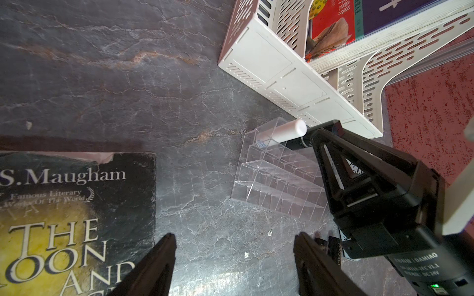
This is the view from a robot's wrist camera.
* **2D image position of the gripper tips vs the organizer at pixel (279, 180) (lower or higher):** lower
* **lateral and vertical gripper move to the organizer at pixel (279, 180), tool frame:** 71 millimeters right, 80 millimeters down
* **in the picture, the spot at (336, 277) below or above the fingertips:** below
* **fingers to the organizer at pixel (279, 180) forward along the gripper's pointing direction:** 156 millimeters
